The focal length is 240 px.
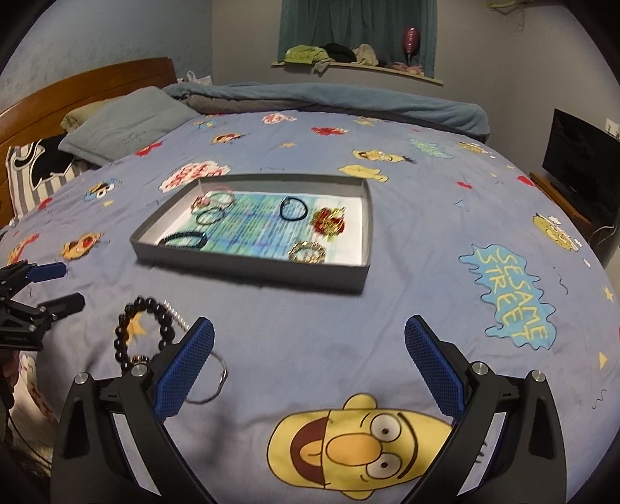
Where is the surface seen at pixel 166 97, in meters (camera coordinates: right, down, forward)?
(-0.773, -0.859, 0.934)

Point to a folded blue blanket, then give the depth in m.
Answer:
(329, 96), 0.986 m

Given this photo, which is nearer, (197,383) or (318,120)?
(197,383)

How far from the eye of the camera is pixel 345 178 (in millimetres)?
342

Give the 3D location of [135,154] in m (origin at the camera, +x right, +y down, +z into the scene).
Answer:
(-0.586, -0.342, 0.610)

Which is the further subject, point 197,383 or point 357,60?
point 357,60

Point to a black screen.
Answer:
(585, 154)

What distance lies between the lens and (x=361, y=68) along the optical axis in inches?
65.24

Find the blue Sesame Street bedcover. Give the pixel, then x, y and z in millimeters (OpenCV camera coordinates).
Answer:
(426, 216), at (177, -55, 318)

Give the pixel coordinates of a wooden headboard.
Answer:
[78,85]

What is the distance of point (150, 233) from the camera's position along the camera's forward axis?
287 mm

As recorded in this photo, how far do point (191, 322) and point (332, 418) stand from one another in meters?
0.146

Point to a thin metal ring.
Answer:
(222, 378)

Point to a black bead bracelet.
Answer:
[165, 330]

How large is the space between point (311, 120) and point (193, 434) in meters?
1.005

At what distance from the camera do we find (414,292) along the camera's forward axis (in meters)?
0.215

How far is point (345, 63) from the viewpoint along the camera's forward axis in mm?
1675

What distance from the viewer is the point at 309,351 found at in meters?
0.174

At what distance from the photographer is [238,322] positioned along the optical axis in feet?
0.645

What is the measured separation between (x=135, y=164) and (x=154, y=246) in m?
0.528

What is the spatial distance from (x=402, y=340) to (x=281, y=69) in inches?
96.33

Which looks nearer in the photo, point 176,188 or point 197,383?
point 197,383

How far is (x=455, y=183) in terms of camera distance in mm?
420
